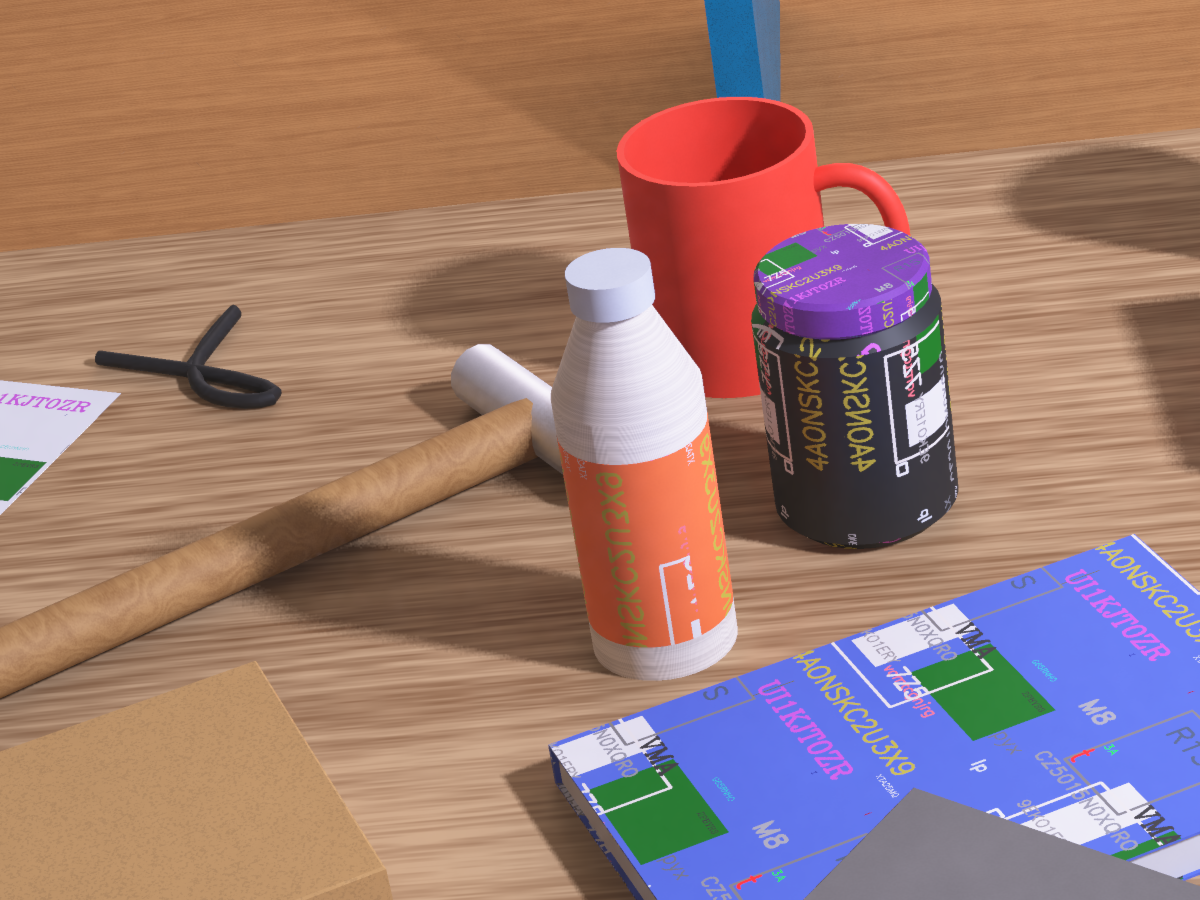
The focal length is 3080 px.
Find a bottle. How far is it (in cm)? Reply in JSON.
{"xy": [640, 478], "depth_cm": 108.4}
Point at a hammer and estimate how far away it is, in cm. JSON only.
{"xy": [296, 525], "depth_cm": 121.5}
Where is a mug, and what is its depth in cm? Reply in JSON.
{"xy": [726, 217], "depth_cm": 125.0}
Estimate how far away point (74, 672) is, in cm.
118.8
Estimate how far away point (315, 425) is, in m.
1.324
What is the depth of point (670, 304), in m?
1.282
